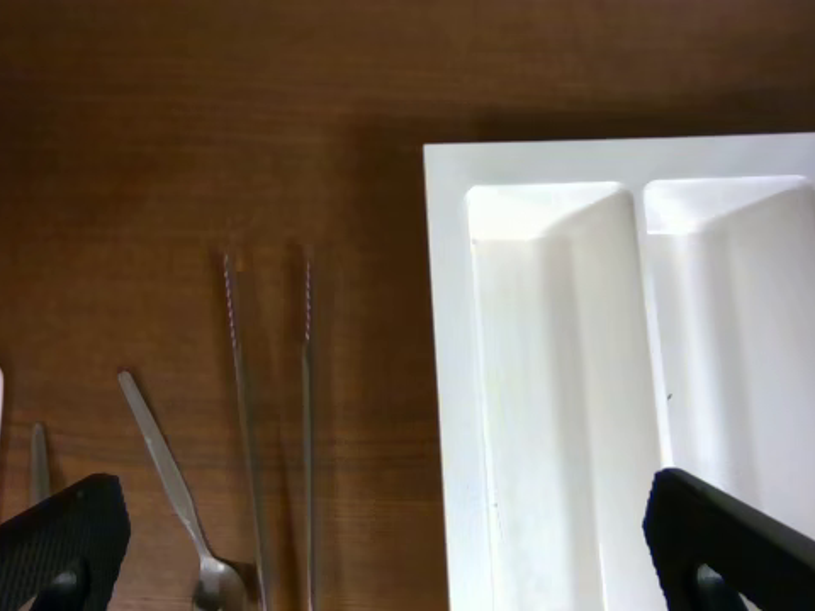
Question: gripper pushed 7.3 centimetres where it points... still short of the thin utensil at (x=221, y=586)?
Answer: Yes

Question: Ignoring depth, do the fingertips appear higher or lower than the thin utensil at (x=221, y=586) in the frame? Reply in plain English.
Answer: The fingertips are higher in the frame.

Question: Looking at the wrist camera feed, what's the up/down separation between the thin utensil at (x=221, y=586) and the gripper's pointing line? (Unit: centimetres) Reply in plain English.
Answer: The thin utensil at (x=221, y=586) is 15.9 centimetres down.

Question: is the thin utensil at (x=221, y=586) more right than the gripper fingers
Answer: No

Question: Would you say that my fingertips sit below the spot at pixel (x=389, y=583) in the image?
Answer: No.

